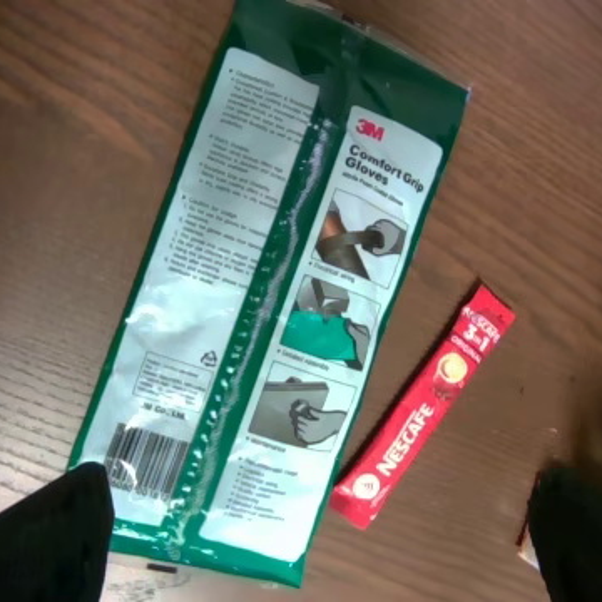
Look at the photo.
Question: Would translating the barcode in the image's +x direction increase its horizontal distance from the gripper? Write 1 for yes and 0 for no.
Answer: 0

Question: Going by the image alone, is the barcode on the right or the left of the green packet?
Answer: left

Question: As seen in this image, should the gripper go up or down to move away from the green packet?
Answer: down

